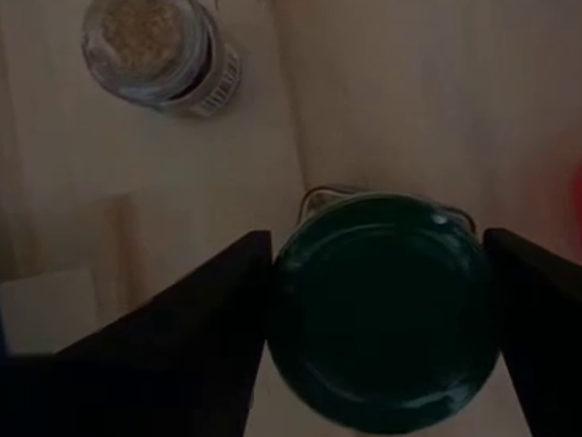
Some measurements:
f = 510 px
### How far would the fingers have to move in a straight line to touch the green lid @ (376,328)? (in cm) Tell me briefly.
The distance separating the green lid @ (376,328) from the fingertips is 2.5 cm.

